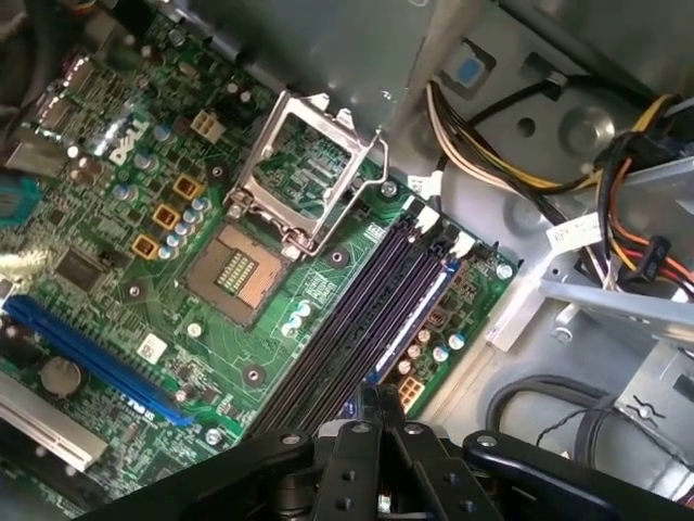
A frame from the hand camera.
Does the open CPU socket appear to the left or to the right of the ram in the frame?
left
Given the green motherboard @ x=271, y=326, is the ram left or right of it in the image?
right
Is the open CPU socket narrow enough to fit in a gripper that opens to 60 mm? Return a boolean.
True
